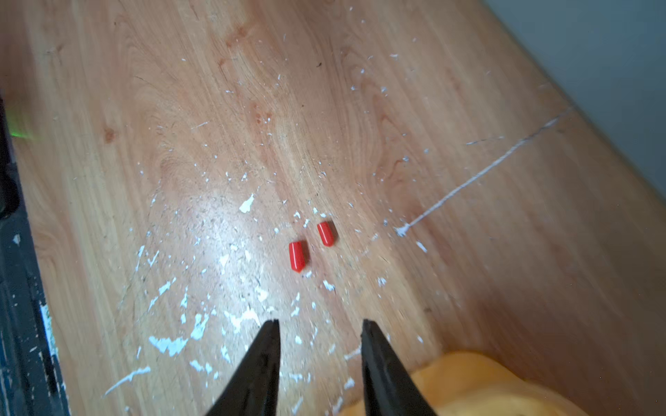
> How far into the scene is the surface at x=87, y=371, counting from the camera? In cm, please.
~22.2 centimeters
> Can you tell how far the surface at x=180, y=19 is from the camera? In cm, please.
~25.7 centimeters
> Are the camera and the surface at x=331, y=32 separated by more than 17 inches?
No
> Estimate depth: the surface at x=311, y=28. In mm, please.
~234 millimeters
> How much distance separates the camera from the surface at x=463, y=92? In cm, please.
~20.6 centimeters
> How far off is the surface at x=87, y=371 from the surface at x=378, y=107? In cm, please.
~35.9 centimeters
